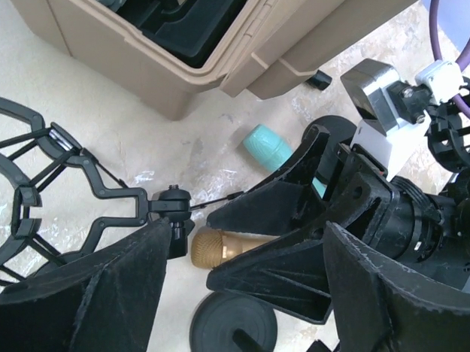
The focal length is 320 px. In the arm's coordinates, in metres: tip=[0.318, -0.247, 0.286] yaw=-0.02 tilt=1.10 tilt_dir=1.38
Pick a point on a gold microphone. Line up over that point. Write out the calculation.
Gold microphone: at (218, 246)
Going straight down, the gripper lands at: (184, 240)
Error right in the picture ≈ 0.034 m
Error up in the picture ≈ -0.007 m
Picture right, in the arm's axes = (cos(yaw), sin(yaw)) = (cos(-0.02), sin(-0.02)) = (1.000, -0.020)
Picture up, in the arm's axes = (-sin(yaw), cos(yaw)) = (0.020, 1.000)
Move = error right * picture right + error up * picture up = 0.034 * (1.000, -0.020) + (-0.007) * (0.020, 1.000) = (0.034, -0.008) m
Goal = tip + move = (0.318, -0.247) + (0.034, -0.008) = (0.352, -0.255) m
Distance to move = sqrt(0.034^2 + (-0.008)^2) = 0.035 m
Lined up to begin with (within 0.02 m)? 0.035 >= 0.02, so no
